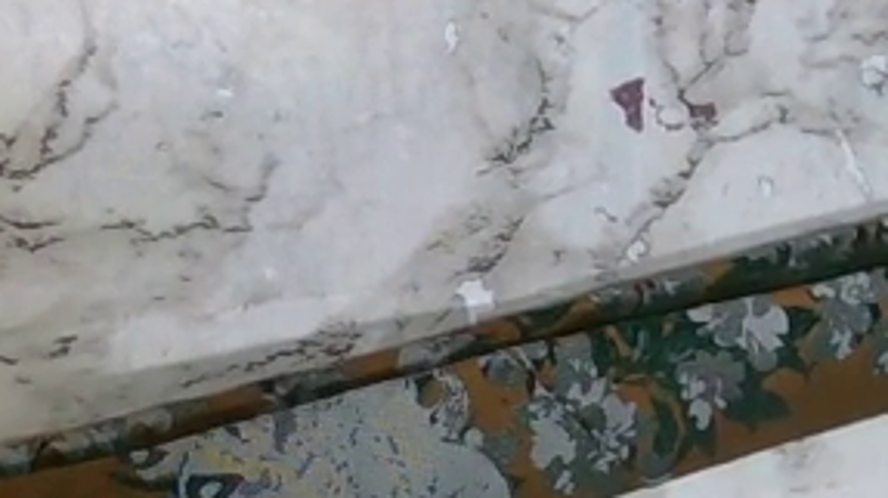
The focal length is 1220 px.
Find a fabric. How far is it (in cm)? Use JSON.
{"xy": [440, 446], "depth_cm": 19.0}
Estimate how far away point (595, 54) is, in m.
0.210
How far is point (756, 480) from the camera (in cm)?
25.2
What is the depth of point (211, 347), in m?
0.189
